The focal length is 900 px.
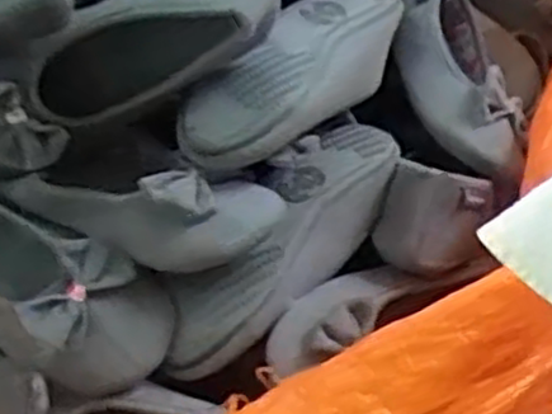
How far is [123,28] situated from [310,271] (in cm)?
20.8

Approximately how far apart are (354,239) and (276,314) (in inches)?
3.40

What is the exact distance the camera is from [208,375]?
0.616m

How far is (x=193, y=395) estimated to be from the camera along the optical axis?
0.614 m

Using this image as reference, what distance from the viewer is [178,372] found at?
0.619 m

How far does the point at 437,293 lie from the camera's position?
2.177ft

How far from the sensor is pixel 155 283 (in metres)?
0.616

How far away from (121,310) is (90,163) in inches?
5.29

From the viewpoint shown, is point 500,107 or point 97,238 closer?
point 97,238

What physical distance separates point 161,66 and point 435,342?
0.306 m

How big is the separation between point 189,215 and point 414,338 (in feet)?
0.645

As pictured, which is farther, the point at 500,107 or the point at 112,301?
the point at 500,107

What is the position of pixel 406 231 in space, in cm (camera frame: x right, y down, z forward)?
(9.4, 1.8, 64.3)

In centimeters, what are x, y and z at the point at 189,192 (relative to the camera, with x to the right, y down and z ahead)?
(-5.6, -0.9, 61.1)

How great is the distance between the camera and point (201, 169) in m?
0.625

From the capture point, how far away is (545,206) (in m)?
0.295

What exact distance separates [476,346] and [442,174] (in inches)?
7.87

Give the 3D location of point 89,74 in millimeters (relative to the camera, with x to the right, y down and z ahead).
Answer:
(-128, -92, 654)

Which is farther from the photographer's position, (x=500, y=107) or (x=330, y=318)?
(x=500, y=107)

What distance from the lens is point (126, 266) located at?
60.8cm

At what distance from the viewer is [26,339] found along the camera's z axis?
23.36 inches
